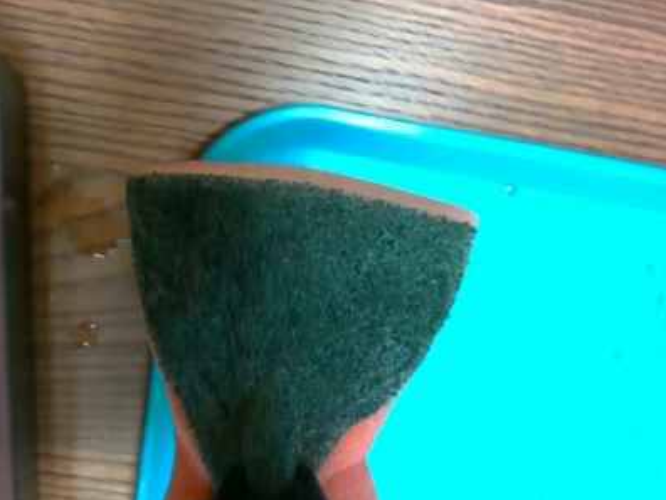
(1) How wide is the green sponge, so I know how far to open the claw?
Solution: About 47 mm.
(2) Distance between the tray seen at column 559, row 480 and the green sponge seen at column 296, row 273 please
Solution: My estimate is 232 mm.
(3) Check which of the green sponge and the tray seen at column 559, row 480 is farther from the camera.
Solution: the tray
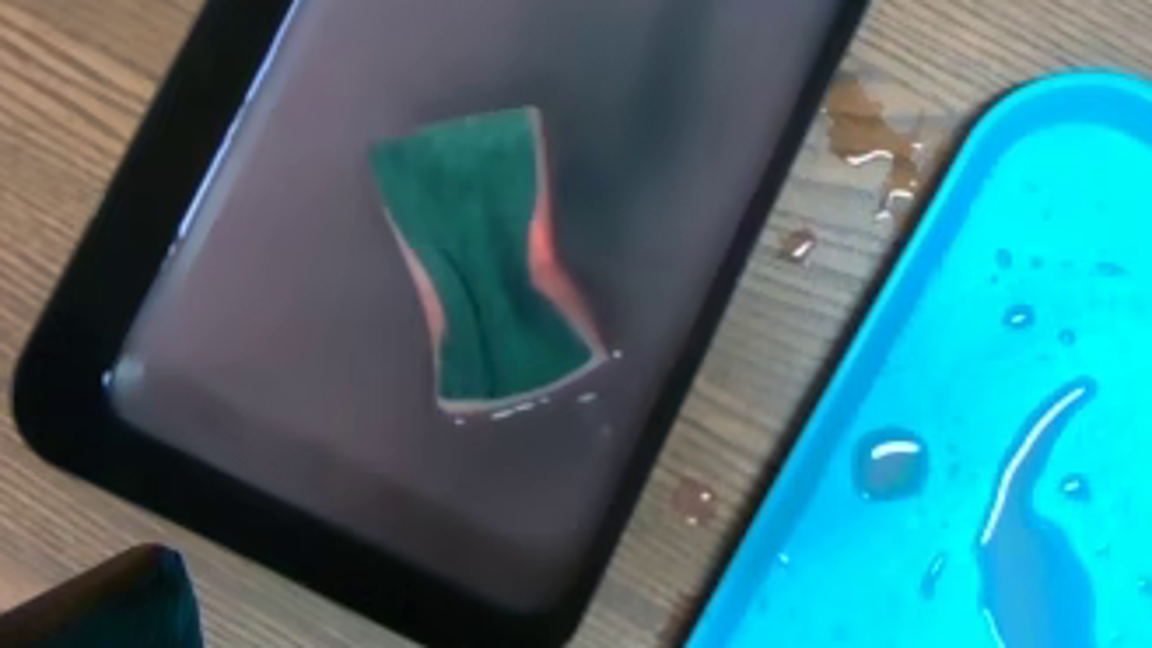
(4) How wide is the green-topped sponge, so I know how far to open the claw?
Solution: About 45 mm.
